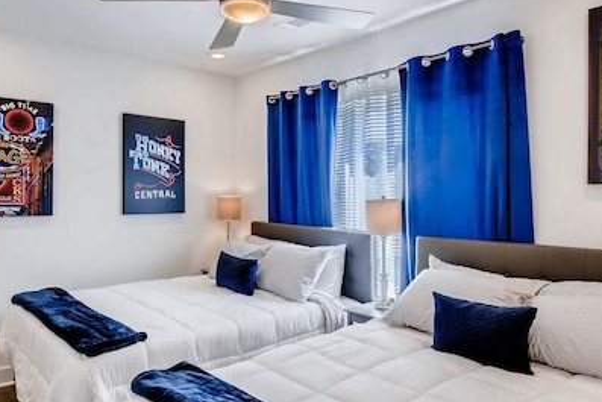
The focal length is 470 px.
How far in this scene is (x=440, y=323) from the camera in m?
2.46

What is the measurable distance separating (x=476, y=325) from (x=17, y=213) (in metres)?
3.44

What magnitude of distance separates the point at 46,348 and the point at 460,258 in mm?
2584

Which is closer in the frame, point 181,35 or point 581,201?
point 581,201

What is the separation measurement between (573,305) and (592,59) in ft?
4.55

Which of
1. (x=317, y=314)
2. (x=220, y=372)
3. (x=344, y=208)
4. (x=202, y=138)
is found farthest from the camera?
(x=202, y=138)

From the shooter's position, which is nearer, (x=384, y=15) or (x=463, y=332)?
(x=463, y=332)

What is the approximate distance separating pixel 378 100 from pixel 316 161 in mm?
780

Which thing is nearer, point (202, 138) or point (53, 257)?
point (53, 257)

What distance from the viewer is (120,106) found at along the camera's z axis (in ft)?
14.1

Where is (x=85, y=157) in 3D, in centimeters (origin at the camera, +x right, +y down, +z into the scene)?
(-190, -38, 408)

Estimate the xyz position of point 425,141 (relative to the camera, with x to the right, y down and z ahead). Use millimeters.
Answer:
(879, -417, 3459)

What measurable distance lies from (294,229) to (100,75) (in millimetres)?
2230

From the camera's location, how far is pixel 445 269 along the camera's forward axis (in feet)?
9.98

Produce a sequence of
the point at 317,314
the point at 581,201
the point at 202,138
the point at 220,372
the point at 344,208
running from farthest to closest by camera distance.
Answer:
the point at 202,138, the point at 344,208, the point at 317,314, the point at 581,201, the point at 220,372

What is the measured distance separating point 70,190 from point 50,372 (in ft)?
6.58

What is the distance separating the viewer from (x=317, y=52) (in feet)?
14.3

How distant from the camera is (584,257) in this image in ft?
8.88

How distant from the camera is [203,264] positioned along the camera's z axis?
16.2ft

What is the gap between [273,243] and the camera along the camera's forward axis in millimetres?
4126

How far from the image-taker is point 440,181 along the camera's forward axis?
3.37 m

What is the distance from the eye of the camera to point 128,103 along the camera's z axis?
436cm

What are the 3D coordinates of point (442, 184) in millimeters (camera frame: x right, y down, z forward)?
(973, -111, 3365)
